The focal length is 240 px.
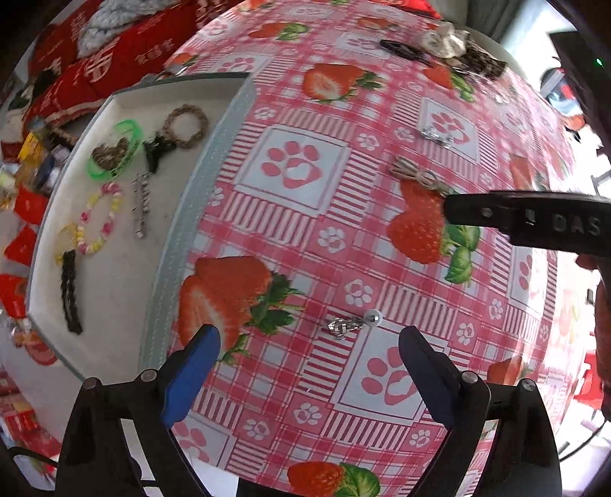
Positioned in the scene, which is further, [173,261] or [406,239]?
[406,239]

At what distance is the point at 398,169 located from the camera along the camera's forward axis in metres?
0.17

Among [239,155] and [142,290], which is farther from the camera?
[239,155]

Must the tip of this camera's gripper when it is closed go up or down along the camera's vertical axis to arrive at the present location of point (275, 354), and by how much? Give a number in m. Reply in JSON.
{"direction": "down", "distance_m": 0.028}

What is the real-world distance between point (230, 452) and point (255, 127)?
273mm

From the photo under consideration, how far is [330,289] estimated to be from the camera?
0.16 m

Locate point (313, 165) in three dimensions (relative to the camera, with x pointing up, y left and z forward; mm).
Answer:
(75, -4, 173)

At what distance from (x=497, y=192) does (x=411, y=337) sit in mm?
87

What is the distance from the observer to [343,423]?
14.1cm

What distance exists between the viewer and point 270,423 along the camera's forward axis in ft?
0.46

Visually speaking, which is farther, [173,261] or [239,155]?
[239,155]

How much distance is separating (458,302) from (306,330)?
0.12 m

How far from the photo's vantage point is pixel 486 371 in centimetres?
14.4

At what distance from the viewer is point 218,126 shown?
0.462 ft

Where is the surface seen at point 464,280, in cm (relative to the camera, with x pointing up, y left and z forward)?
(-1.5, -12.5, 15.8)

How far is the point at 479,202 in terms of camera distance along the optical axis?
100 mm

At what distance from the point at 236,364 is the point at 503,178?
1.011ft

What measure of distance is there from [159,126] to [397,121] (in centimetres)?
23.8

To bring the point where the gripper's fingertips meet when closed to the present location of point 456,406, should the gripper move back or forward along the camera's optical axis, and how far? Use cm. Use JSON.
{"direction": "back", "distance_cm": 7.4}

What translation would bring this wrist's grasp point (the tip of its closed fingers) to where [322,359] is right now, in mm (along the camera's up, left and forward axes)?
(-31, -10, 19)

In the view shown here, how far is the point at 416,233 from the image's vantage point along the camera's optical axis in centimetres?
16.4

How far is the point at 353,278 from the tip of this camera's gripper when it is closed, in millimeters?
47

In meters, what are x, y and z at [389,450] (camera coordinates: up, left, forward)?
(-0.150, -0.064, 0.134)

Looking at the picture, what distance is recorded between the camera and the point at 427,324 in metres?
0.15

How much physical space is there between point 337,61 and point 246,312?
11.24 inches
